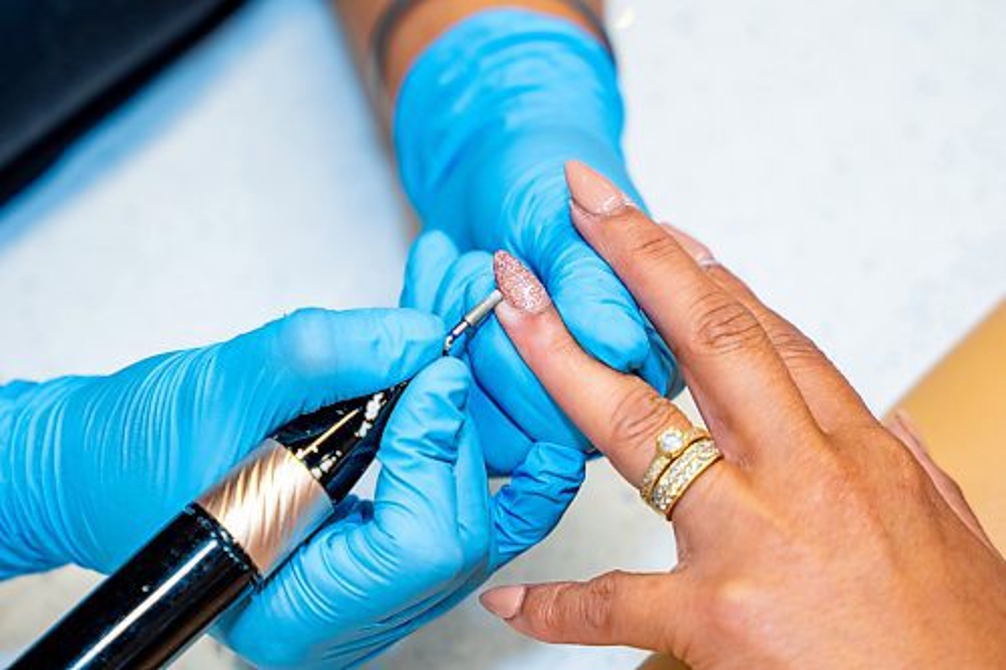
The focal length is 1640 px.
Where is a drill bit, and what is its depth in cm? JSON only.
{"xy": [471, 318], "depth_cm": 37.1}
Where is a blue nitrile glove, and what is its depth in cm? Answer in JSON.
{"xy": [520, 196], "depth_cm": 41.1}
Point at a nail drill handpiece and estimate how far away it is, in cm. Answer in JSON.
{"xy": [226, 536], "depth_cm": 33.7}
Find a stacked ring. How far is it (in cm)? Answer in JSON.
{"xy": [668, 455], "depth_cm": 34.2}
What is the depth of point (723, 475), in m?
0.338
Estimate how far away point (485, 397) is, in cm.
39.2
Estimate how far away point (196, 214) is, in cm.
49.0
